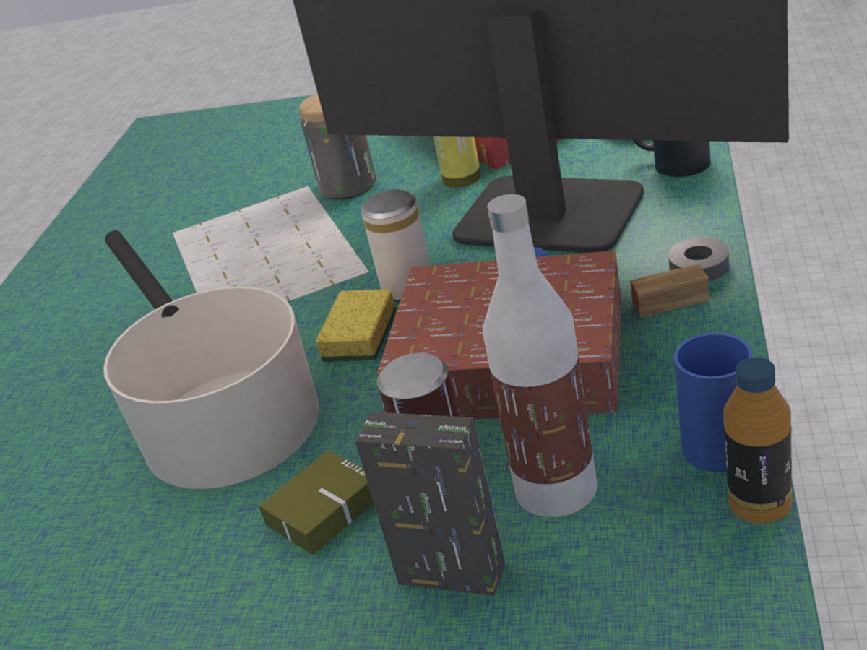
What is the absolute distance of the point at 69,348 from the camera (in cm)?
139.1

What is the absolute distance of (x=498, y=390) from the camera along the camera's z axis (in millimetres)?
930

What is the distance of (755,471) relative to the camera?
90.2 centimetres

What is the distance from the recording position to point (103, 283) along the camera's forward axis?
1517 millimetres

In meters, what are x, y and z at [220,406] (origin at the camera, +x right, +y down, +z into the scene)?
(-0.205, 0.078, 1.056)

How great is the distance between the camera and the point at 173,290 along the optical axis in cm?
146.2

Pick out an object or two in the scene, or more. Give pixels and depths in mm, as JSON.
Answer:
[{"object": "jar", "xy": [336, 156], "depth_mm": 1542}]

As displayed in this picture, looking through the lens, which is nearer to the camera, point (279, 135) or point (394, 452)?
point (394, 452)

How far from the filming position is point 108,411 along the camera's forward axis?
4.130 feet

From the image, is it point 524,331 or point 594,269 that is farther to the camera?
point 594,269

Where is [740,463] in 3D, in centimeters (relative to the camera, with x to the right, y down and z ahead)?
(25.3, 11.4, 90.6)

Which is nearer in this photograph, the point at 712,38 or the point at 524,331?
the point at 524,331

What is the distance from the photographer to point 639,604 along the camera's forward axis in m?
0.889

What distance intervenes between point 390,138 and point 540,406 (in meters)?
0.907

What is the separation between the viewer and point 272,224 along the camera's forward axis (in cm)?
156.4

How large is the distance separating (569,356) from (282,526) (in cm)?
32.1

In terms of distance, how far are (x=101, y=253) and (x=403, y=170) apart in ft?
1.496

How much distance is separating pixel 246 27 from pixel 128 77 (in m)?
0.646
